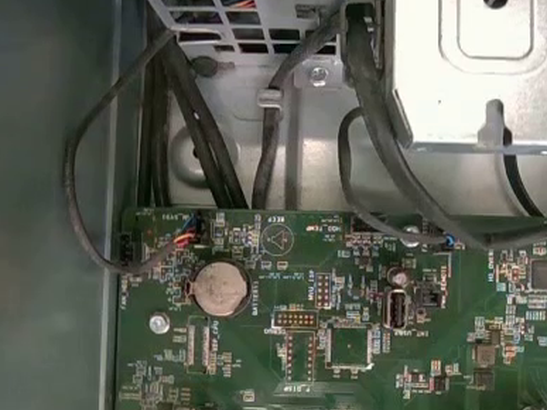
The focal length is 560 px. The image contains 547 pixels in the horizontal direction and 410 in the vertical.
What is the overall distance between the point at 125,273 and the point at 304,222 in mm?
67

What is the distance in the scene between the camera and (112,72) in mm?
217

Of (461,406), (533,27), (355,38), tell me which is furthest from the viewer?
(461,406)

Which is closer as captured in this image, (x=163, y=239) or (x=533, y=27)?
(x=533, y=27)

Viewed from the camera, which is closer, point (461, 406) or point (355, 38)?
point (355, 38)

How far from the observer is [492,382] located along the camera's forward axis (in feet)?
0.66

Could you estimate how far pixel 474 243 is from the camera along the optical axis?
0.19 meters

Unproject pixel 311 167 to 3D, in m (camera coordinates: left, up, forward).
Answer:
(-0.016, 0.015, 0.230)

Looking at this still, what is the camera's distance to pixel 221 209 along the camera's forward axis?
0.22 metres

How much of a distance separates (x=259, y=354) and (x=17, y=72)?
0.12m

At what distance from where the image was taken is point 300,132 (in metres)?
0.23

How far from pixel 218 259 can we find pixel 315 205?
0.150 feet

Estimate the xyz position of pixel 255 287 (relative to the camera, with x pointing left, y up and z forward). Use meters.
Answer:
(0.007, -0.031, 0.213)

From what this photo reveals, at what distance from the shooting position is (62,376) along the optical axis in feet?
0.59

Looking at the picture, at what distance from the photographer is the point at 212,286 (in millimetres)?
208

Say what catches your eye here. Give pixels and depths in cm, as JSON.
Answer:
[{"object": "green motherboard", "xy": [438, 364], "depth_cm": 20.3}]

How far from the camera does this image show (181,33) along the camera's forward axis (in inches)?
8.45
